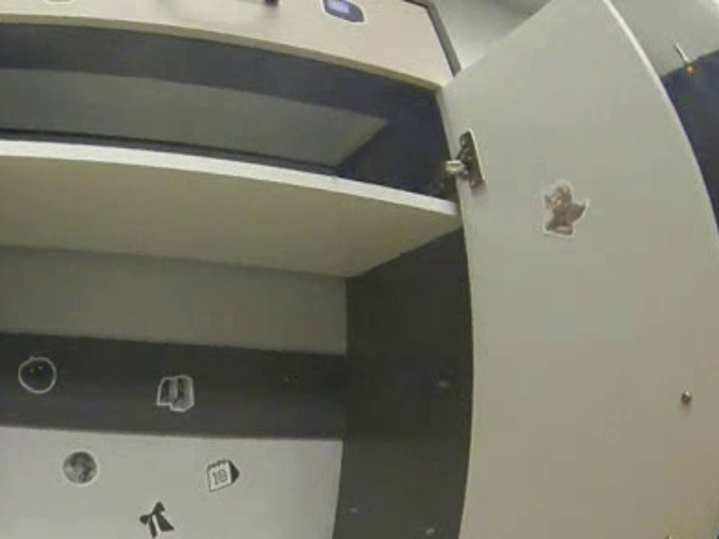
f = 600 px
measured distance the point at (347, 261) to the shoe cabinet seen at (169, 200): 9.8 in
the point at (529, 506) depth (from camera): 16.2 in
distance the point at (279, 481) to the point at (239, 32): 21.0 in
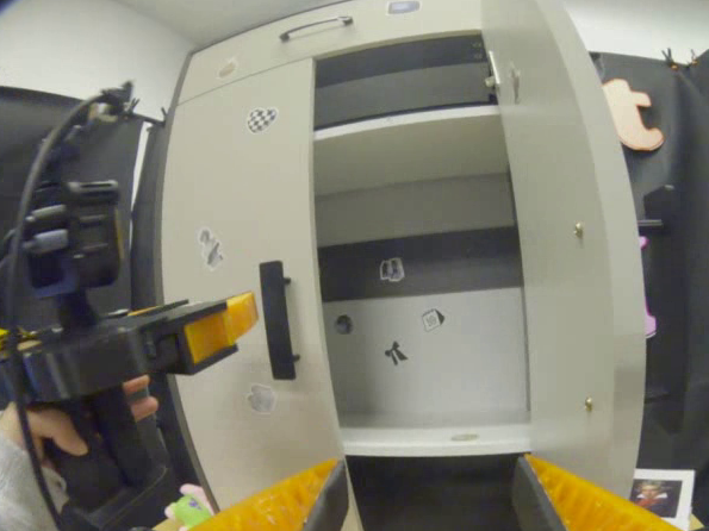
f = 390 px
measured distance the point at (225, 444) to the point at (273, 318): 10.0 in
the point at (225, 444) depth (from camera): 18.8 in
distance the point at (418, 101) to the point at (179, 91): 16.7 in
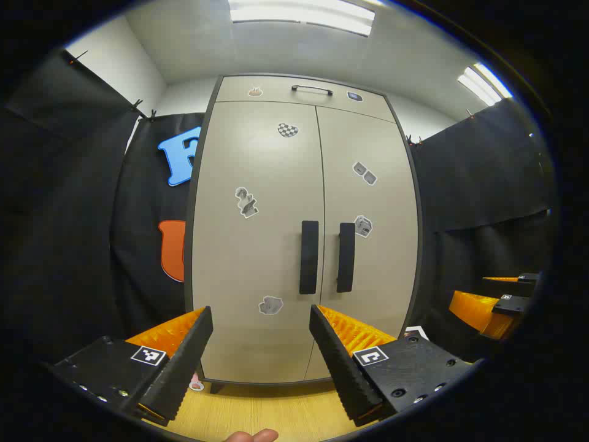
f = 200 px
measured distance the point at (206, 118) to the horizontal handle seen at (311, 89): 11.4 in
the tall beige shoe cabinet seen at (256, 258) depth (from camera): 13.3 in
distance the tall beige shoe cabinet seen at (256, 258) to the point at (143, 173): 31.3 in
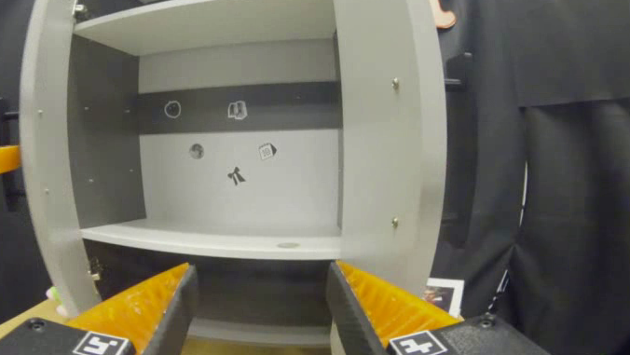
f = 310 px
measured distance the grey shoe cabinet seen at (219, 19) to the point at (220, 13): 1.0 in
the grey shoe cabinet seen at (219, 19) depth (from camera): 16.9 in
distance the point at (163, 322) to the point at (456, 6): 47.3 in
